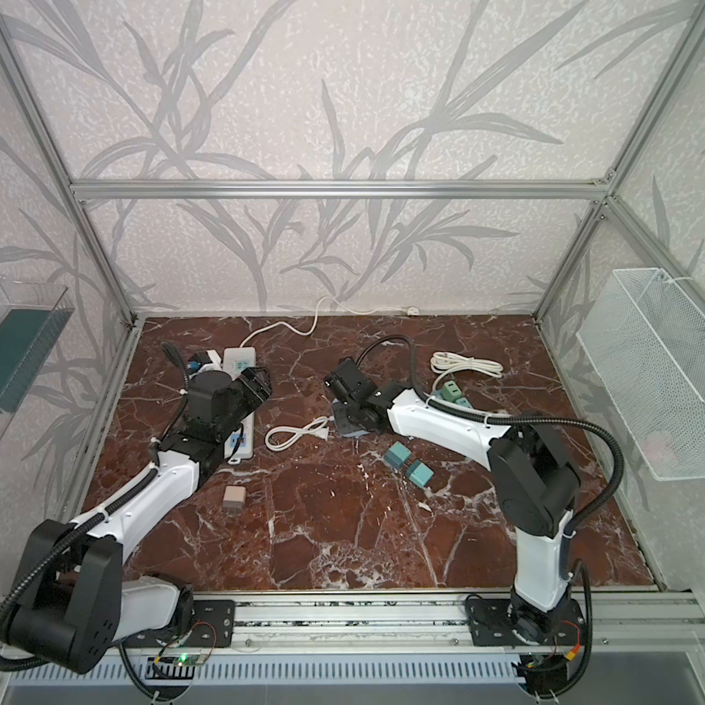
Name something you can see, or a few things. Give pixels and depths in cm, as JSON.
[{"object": "white wire mesh basket", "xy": [688, 419], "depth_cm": 77.3}, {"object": "coiled white cable", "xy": [440, 363], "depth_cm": 111.2}, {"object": "white power strip cable", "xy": [411, 311], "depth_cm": 125.8}]
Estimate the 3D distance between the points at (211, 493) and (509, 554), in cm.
60.9
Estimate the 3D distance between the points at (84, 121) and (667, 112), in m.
1.145
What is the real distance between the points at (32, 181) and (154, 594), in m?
0.813
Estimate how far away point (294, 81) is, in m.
0.825
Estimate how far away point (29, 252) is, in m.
0.876
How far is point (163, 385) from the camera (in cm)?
109.4
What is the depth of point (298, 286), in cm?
122.6
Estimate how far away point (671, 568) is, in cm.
83.8
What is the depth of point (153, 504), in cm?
52.3
